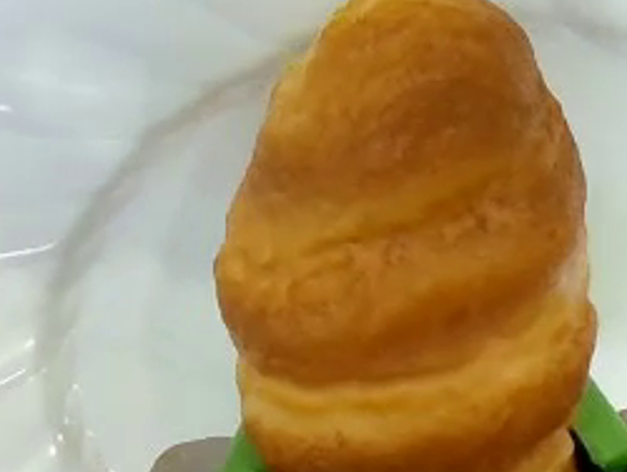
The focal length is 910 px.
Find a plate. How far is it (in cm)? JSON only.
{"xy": [48, 79], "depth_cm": 11.8}
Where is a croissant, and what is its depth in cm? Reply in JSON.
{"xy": [410, 305], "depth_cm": 10.0}
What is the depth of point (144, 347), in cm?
14.4
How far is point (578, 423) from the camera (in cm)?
11.3
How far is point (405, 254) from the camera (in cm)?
10.1
